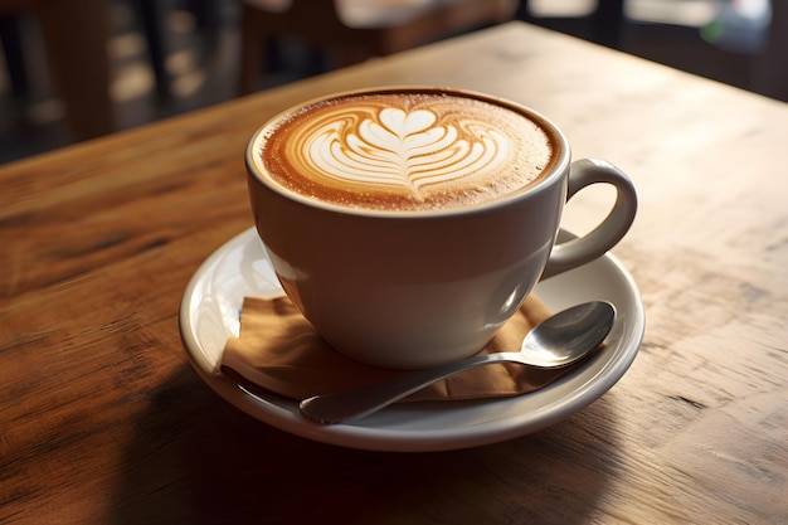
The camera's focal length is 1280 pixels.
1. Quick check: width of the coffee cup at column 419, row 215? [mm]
About 92 mm.
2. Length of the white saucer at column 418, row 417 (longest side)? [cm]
About 14 cm.
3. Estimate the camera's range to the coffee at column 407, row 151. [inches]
About 17 in.
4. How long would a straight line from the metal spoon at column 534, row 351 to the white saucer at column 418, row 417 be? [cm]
About 5 cm.
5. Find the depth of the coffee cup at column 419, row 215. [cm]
About 39 cm.
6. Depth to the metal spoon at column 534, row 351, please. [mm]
About 433 mm.
